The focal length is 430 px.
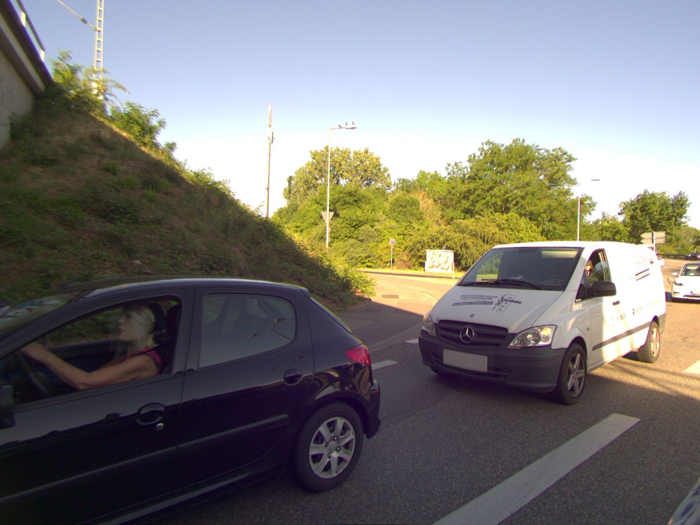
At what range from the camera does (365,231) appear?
155 ft

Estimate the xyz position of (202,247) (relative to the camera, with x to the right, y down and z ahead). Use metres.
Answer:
(-3.48, -0.33, 10.49)

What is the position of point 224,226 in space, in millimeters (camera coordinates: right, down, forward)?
(-3384, -935, 11946)

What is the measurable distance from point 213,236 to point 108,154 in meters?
4.43

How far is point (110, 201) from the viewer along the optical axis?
32.5ft

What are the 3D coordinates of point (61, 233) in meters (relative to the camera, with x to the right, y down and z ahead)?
(-5.50, -0.53, 8.59)

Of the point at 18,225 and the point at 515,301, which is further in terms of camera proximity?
the point at 18,225

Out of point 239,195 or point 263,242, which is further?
point 239,195

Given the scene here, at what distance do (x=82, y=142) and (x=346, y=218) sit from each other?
1504 inches

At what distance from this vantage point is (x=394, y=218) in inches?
1919

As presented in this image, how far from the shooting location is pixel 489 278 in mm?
5685

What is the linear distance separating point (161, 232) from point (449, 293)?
735 cm

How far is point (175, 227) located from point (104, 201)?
1.57 meters

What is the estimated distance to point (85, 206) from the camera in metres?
9.94

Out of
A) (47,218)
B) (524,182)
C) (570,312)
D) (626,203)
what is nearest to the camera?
(570,312)

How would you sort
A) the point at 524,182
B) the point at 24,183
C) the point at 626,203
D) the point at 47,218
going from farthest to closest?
the point at 626,203
the point at 524,182
the point at 24,183
the point at 47,218

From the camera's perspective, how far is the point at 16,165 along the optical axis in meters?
10.6

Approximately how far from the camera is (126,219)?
10.1 m

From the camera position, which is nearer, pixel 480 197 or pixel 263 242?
pixel 263 242

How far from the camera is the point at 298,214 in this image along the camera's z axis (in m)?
77.3

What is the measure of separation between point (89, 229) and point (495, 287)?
842 centimetres

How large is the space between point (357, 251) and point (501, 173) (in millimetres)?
18681

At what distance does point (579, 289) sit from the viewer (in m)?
4.91
